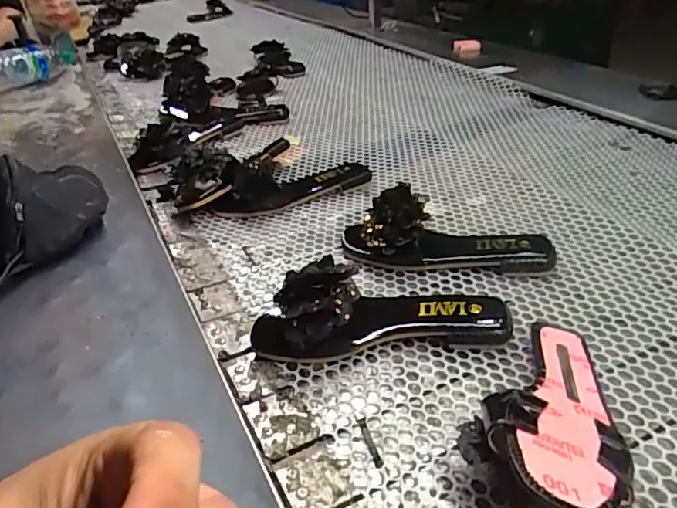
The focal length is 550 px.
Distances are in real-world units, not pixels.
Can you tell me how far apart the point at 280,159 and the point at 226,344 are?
0.543m

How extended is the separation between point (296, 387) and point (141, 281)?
23.5cm

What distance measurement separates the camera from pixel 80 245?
68.7cm

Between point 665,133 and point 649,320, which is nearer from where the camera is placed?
point 649,320

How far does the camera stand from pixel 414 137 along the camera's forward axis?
42.33 inches

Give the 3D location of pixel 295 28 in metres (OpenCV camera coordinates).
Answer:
(-0.204, -1.066, 2.597)

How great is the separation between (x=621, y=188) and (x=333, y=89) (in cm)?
76.5

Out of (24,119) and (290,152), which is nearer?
(290,152)

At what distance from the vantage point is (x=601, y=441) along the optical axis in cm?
38.3

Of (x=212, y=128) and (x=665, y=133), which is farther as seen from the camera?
(x=212, y=128)

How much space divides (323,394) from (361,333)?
7.1cm

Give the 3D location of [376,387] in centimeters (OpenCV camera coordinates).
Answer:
(3.5, 12.2, 50.1)

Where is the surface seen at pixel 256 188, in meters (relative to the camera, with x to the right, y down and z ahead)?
(-0.121, -0.096, 0.811)

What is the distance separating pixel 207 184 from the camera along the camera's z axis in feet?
2.680

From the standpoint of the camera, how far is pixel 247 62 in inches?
70.43

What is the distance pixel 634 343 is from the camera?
1.705 feet

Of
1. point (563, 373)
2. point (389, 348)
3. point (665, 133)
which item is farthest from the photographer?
point (665, 133)

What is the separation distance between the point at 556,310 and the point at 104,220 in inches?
23.03

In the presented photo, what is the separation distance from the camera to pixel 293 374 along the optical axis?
0.515 metres

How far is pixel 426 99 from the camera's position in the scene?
124.2 cm

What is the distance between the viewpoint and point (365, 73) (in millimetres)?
1569

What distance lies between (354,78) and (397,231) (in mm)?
882

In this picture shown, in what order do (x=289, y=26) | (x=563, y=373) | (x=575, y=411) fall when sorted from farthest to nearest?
(x=289, y=26)
(x=563, y=373)
(x=575, y=411)
